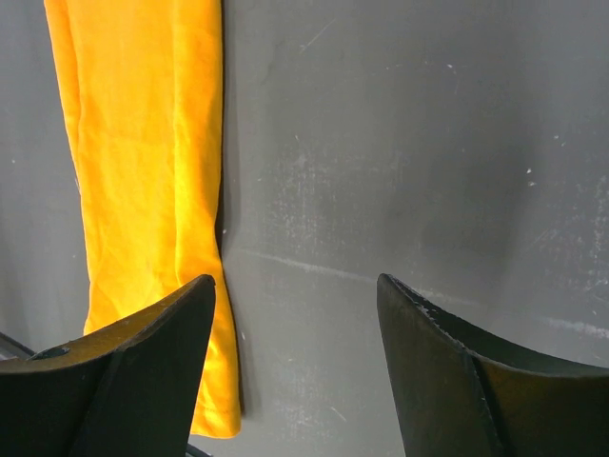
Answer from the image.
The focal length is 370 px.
To line up with the orange cloth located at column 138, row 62, the gripper must shift left.
Moving straight along its axis, the tool tip reaches the level of the orange cloth after 15.3 centimeters.
